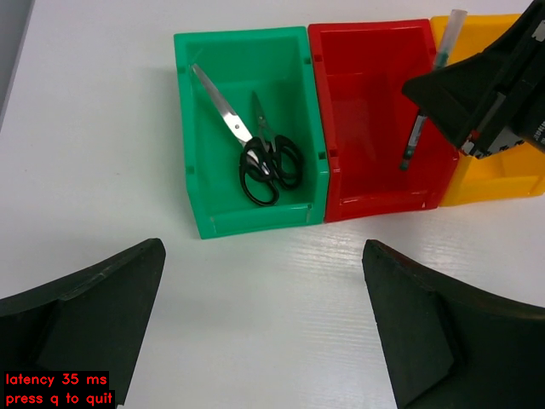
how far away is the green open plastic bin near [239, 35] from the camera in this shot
0.30 meters
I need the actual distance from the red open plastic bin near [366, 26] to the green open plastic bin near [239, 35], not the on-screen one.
0.12 meters
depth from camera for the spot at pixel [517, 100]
0.20 meters
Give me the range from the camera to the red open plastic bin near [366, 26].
0.31 meters
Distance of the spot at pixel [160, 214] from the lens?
0.34 meters
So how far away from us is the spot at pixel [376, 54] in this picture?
0.34 meters
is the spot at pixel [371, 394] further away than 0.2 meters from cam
yes
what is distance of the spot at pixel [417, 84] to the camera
0.28 meters
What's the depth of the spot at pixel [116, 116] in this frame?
0.36 meters
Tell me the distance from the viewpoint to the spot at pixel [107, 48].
0.37 meters
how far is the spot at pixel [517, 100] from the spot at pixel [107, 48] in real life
0.39 meters
